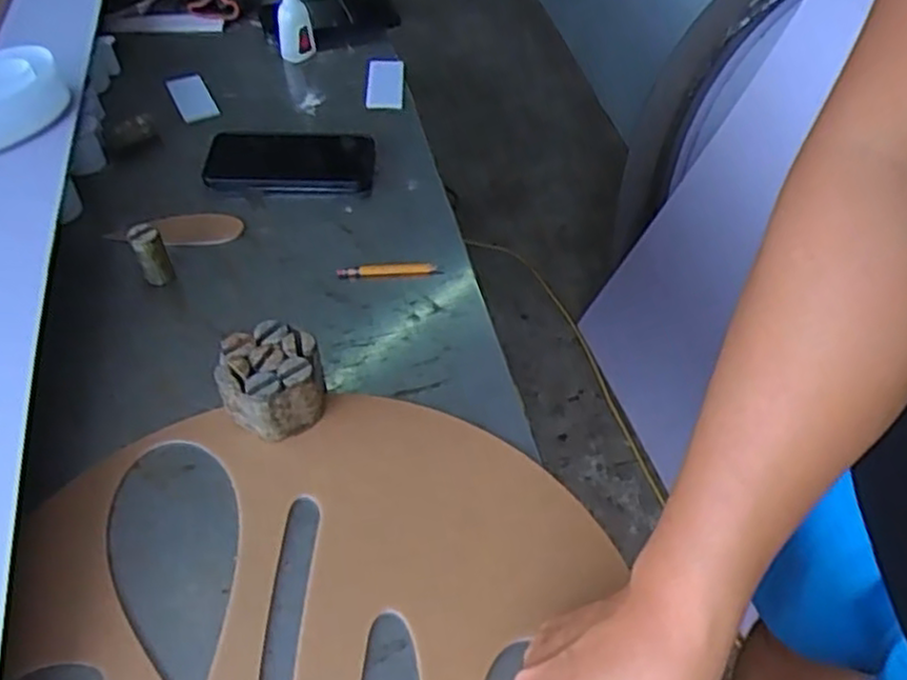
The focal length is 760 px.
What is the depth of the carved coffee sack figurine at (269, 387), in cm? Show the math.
Edges: (269, 319), (269, 440)
True size across the line of sight ~ 9.0 cm
Size in pixels = 440 - 319 = 121 px
Depth = focal length * true size / size in pixels = 760 * 9.0 / 121 = 56.5 cm
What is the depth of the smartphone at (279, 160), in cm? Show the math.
Edges: (205, 162), (375, 165)
True size across the line of sight ~ 16.9 cm
Size in pixels = sqrt((375 - 205)**2 + (165 - 162)**2) = 170 px
Depth = focal length * true size / size in pixels = 760 * 16.9 / 170 = 75.6 cm
